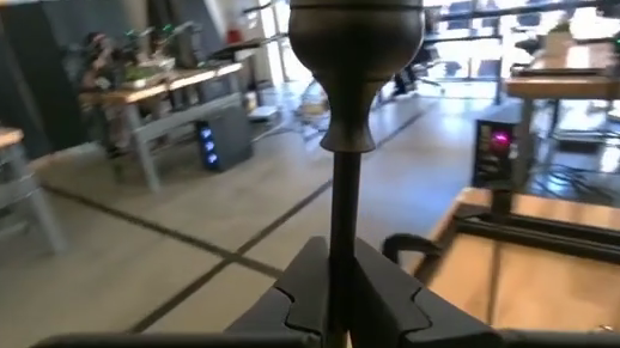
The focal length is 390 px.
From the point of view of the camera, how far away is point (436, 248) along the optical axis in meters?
0.664

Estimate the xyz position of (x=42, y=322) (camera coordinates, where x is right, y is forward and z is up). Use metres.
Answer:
(-1.397, 1.942, -0.774)

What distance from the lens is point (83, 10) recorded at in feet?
13.462

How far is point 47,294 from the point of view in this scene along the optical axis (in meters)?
2.161

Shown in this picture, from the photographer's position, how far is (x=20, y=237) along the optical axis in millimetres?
2882

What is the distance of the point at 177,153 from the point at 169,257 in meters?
2.059

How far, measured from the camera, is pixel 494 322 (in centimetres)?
53.9

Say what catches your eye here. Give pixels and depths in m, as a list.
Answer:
- black candle holder (352,43): 0.080 m

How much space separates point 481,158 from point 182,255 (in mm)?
1991

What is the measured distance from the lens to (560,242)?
0.667 meters

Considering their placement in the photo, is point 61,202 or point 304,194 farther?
point 61,202

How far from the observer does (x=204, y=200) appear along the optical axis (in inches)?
121.65

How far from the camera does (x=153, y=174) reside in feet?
10.964

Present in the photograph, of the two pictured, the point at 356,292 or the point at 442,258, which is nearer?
the point at 356,292

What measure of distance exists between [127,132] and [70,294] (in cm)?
159.5

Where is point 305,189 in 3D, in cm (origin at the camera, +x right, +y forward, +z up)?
(-3.5, 302.5, -12.3)

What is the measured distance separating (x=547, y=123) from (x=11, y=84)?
4767 mm

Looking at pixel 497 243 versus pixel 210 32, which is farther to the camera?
pixel 210 32
